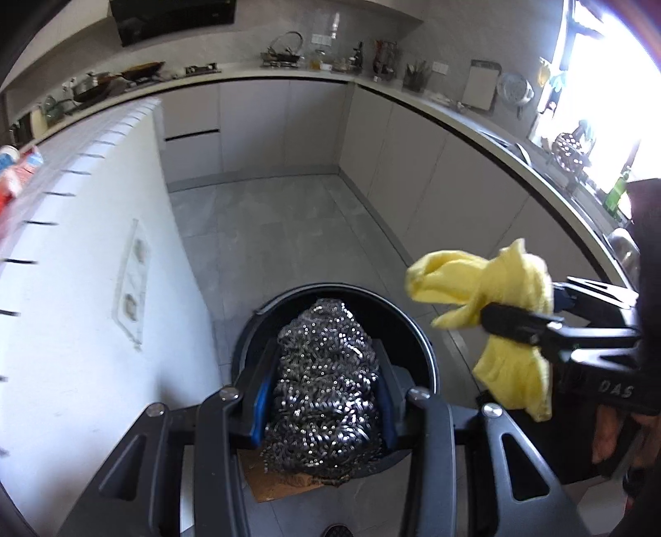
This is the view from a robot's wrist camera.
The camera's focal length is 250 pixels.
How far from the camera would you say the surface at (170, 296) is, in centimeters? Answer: 46.9
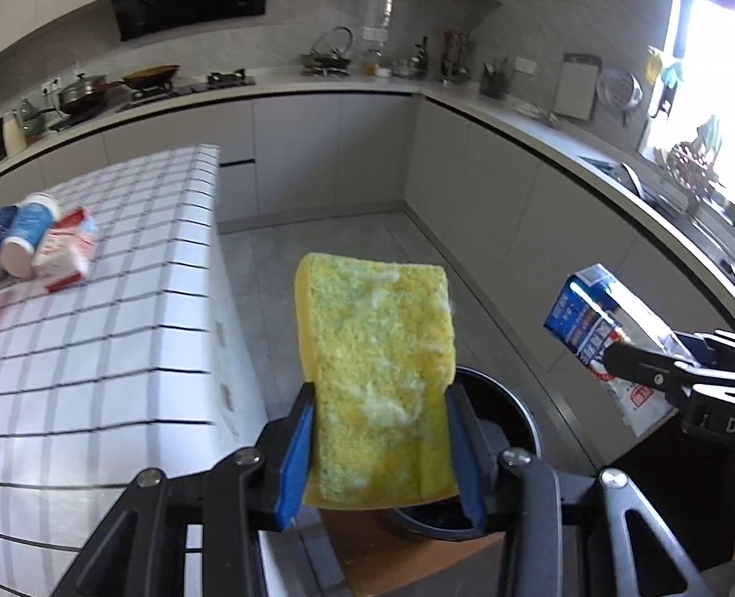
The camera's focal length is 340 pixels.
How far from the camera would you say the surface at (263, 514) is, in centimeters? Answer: 6.0
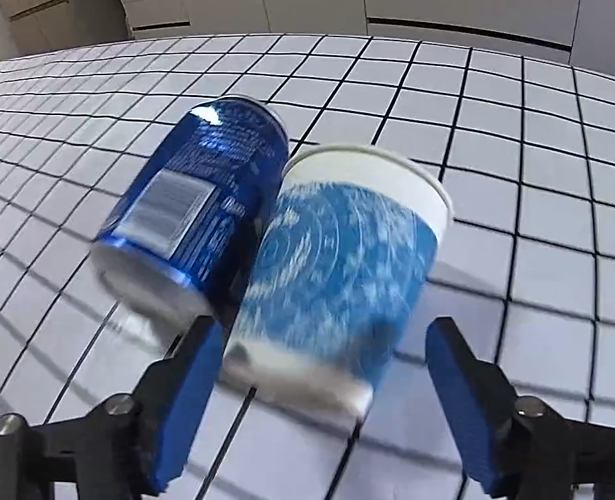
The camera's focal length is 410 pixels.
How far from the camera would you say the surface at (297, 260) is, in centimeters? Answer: 12.8
